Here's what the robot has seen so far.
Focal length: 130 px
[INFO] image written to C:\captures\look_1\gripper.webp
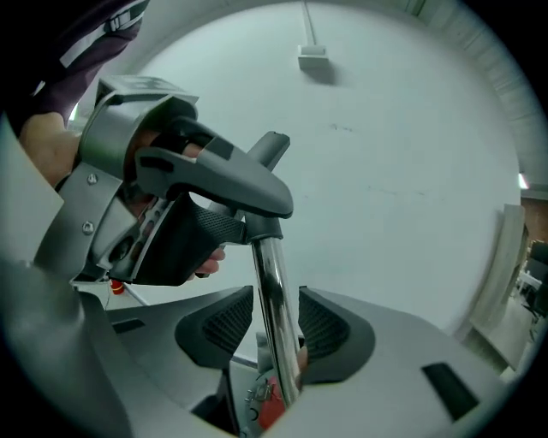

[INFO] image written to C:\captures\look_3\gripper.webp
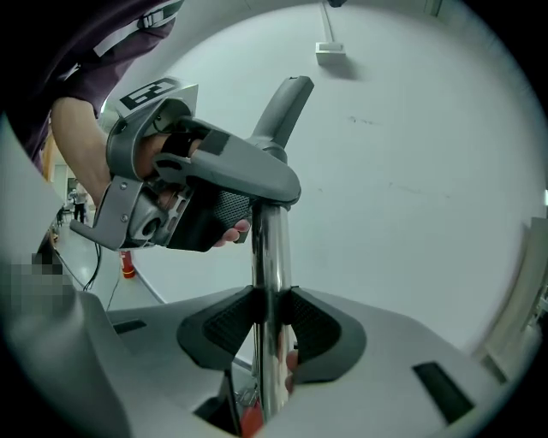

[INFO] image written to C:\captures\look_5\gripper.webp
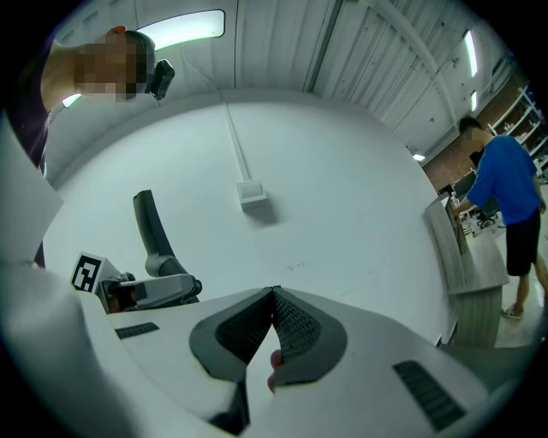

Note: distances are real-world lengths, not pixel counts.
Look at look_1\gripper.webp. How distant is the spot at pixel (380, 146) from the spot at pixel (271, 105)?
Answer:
0.313 m
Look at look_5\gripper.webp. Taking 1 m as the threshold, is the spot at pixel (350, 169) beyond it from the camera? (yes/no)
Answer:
No
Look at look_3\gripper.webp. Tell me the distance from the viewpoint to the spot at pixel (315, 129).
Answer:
0.269 m
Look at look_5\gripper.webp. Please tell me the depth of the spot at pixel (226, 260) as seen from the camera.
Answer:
0.357 m
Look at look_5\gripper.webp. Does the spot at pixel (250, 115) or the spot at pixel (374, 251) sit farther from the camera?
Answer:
The spot at pixel (250, 115)
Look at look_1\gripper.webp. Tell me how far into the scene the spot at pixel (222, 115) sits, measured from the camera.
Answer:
0.320 m
